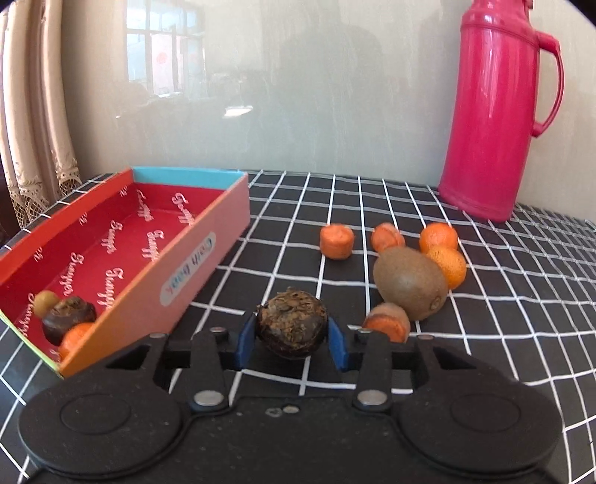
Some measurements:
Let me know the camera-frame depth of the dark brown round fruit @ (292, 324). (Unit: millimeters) 118 mm.
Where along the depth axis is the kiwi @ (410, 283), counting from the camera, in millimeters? 169 mm.
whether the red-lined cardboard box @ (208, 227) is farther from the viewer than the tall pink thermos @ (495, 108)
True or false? False.
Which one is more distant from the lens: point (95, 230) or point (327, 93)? Point (327, 93).
